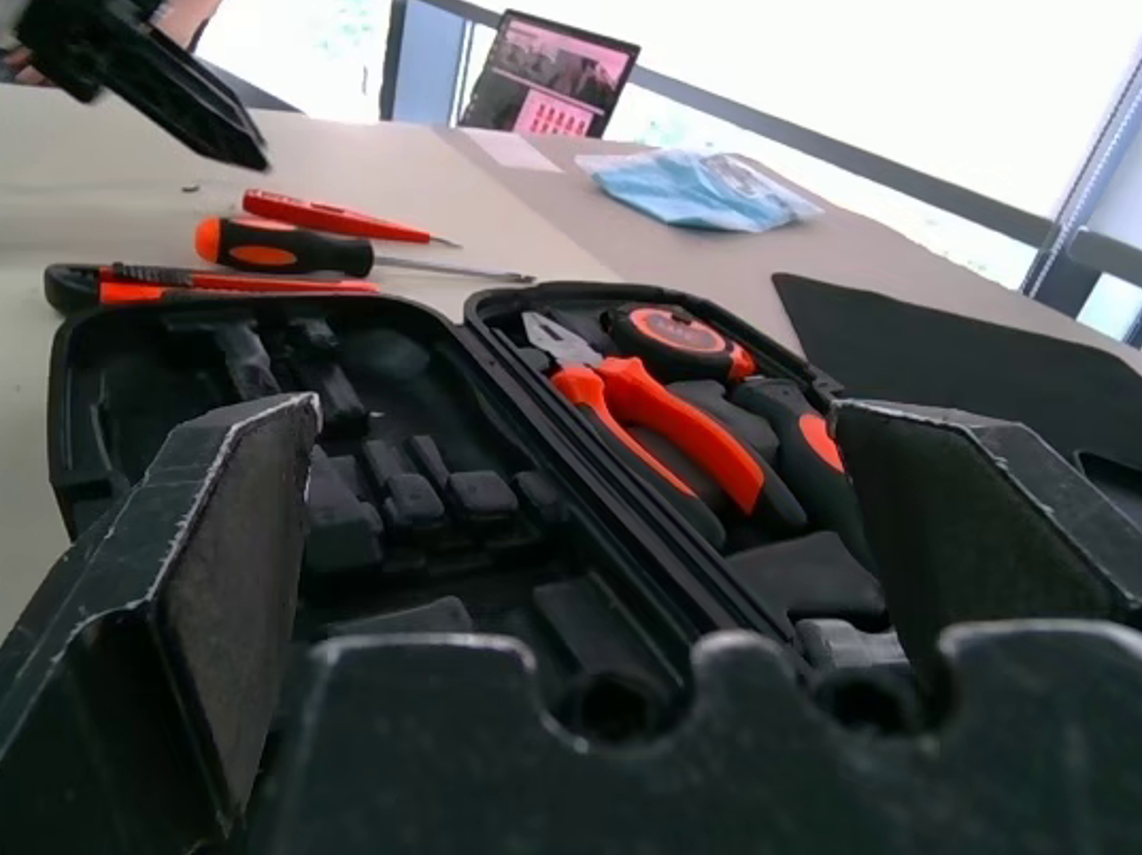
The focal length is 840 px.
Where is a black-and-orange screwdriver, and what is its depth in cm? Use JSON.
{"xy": [245, 243], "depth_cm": 39.7}
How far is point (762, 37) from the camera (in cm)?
104.8
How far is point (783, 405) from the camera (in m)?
0.335
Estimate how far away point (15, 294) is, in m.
0.342
